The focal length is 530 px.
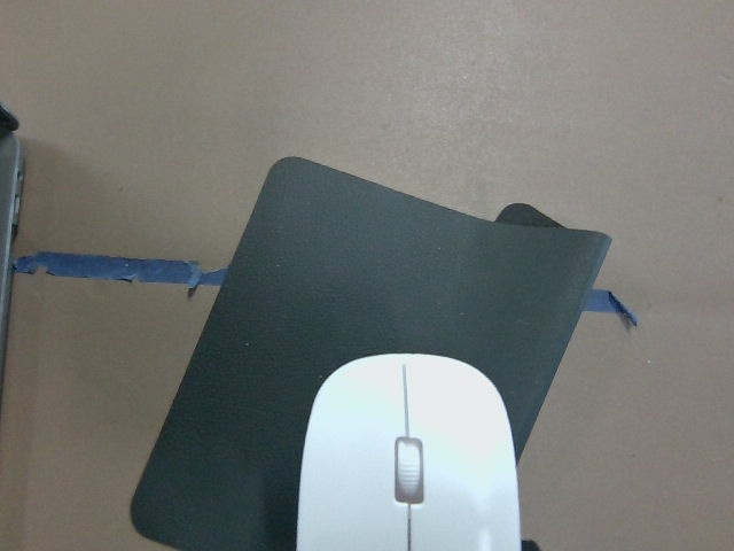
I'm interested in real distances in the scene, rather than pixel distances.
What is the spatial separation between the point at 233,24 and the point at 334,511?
0.741 ft

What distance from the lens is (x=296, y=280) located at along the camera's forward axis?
0.750ft

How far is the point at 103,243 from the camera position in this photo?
8.92 inches

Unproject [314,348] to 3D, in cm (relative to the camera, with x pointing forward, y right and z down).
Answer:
(22.3, -2.2, 2.9)

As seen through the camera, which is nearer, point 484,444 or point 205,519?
point 484,444

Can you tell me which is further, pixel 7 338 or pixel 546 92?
pixel 546 92

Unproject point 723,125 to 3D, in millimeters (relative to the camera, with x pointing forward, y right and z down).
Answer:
(263, 176, -76)

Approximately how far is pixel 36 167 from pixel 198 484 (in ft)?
0.50

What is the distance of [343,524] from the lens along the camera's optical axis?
4.98 inches

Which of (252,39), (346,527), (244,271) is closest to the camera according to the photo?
(346,527)

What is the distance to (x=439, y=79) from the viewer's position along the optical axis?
0.842 ft

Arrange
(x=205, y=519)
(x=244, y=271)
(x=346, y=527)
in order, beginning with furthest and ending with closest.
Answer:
(x=244, y=271), (x=205, y=519), (x=346, y=527)

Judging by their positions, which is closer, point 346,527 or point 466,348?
point 346,527

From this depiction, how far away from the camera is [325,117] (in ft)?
0.81

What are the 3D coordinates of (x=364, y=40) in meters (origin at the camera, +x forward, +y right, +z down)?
(0.259, -0.002, -0.115)

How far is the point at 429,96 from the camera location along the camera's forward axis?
25.4 cm

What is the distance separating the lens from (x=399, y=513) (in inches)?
4.99

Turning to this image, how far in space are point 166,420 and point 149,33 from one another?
0.584 feet

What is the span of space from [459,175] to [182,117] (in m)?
0.13

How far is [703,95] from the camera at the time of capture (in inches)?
10.47

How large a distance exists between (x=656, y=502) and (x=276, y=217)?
199 millimetres

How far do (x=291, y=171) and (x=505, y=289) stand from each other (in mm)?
108

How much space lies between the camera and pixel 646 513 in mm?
217
